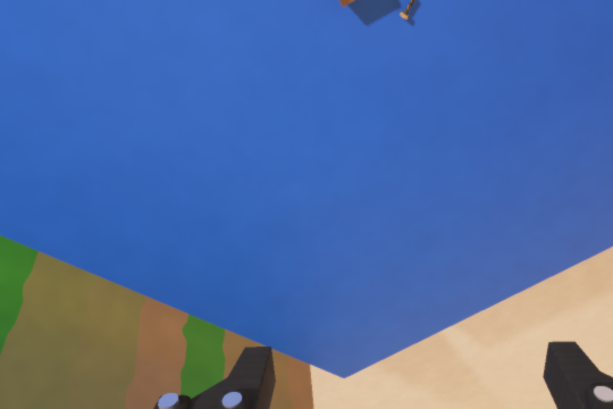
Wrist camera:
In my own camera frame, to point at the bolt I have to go up.
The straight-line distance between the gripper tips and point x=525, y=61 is 38 cm.
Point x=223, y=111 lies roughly 35 cm from the fingertips.
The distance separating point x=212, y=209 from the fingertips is 42 cm.
